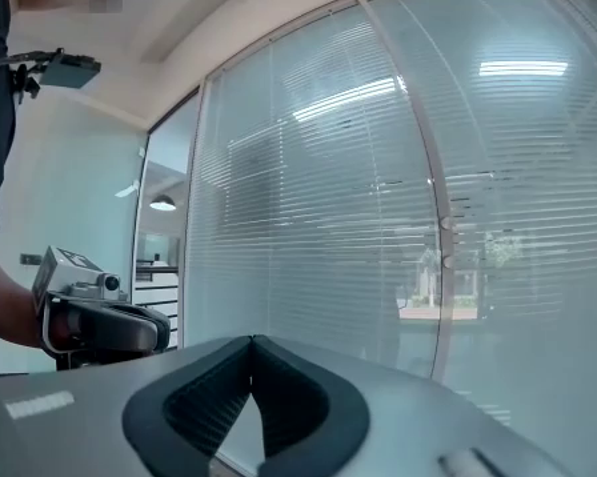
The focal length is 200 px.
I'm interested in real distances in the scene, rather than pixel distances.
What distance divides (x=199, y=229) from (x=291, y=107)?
2.373ft

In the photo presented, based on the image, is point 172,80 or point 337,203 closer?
point 337,203

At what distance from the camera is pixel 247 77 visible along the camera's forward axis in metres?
0.95

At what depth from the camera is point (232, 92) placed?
0.98 m

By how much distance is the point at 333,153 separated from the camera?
67.8 cm

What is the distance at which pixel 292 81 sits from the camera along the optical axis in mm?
801

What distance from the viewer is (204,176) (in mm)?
967

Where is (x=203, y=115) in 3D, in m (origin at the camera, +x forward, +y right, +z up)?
(1.067, -0.577, 0.800)

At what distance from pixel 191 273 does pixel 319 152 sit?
2.670ft

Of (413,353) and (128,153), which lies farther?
(128,153)

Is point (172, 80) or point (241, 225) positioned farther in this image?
point (172, 80)

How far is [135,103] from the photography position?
142.5 centimetres

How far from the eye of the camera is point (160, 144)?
1616 mm

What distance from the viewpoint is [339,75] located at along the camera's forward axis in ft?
2.29

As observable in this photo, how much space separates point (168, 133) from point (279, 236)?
170.0 centimetres

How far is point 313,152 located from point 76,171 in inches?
74.11

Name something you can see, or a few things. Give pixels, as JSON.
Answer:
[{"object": "slats", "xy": [527, 196]}]

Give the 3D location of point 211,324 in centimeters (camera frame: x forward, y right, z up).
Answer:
(81.2, -38.6, -39.7)
